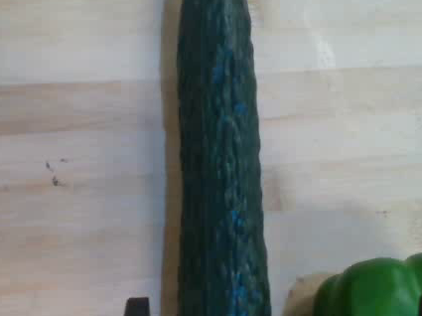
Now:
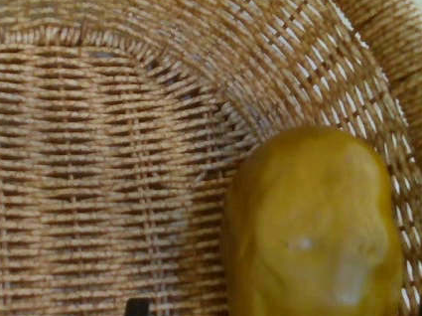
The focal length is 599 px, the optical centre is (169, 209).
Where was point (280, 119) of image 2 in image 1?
out of view
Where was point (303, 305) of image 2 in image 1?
out of view
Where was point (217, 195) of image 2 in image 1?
out of view
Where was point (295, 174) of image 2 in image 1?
out of view
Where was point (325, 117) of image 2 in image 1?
out of view
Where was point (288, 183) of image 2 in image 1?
out of view
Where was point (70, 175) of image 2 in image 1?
out of view
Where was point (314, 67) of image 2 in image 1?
out of view
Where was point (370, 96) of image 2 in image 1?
out of view
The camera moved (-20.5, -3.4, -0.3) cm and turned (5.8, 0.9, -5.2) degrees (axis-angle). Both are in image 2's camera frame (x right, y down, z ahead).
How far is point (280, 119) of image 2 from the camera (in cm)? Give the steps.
Same point in image 1: out of view, so can't triangulate
Depth by eye ≈ 26.8 cm
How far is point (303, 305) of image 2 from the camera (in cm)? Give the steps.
Same point in image 1: out of view, so can't triangulate
Depth by eye ≈ 19.4 cm
